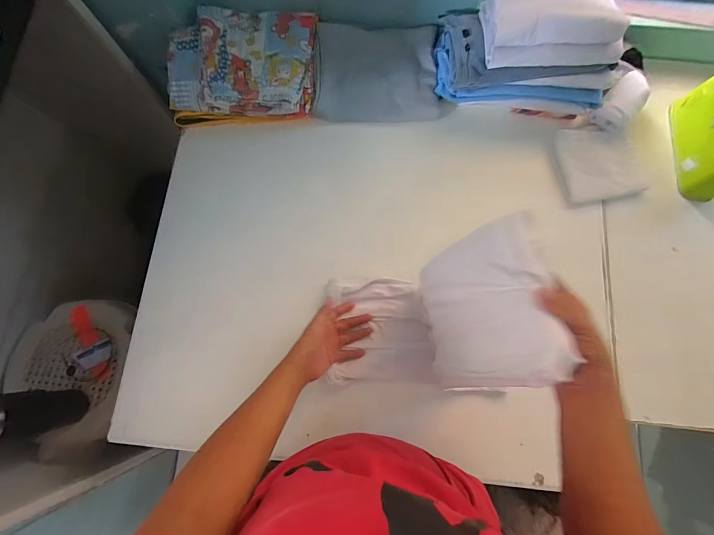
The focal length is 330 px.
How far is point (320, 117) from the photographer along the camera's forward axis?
2.111 ft

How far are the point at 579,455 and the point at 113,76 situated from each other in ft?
4.04

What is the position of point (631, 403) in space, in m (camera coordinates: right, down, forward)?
(0.544, 0.271, 0.658)

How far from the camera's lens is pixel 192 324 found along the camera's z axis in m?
0.63

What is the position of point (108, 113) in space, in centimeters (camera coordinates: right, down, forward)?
(-67.4, -41.9, 90.1)

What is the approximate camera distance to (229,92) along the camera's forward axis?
0.58 meters

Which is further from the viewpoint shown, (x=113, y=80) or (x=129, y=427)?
(x=113, y=80)

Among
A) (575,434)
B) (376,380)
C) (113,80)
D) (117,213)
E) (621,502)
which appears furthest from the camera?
(117,213)

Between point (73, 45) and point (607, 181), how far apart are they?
119.4 centimetres

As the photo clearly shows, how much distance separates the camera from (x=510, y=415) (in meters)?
0.50

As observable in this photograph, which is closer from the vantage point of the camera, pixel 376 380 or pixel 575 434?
pixel 575 434

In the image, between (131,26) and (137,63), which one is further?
(137,63)

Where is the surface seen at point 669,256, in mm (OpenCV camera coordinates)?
(581, -20, 616)

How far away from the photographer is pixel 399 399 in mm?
524

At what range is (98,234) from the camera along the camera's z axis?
3.137ft

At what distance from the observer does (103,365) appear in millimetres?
718

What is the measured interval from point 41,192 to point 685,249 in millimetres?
1371

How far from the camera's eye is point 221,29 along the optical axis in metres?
0.61

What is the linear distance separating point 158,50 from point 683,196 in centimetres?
101.4

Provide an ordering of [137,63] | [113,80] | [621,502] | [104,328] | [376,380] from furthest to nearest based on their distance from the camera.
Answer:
[113,80] → [104,328] → [137,63] → [376,380] → [621,502]

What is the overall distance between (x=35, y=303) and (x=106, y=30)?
660mm

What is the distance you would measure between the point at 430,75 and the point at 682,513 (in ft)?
5.38

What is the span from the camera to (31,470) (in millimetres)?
670
